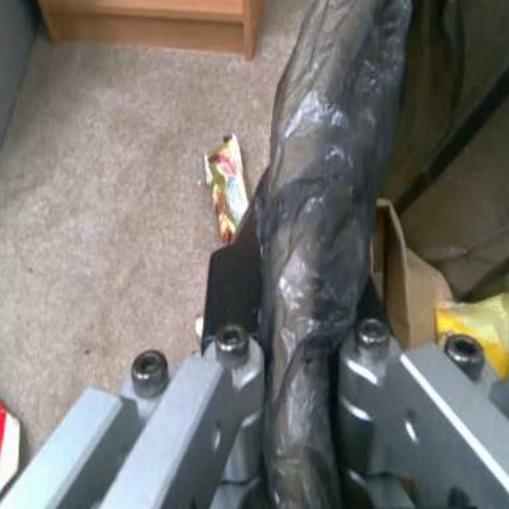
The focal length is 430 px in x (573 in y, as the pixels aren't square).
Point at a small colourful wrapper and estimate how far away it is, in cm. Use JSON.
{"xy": [226, 186], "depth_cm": 60.1}
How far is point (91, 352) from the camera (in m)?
0.561
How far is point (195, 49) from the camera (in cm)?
81.7
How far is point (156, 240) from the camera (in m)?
0.628
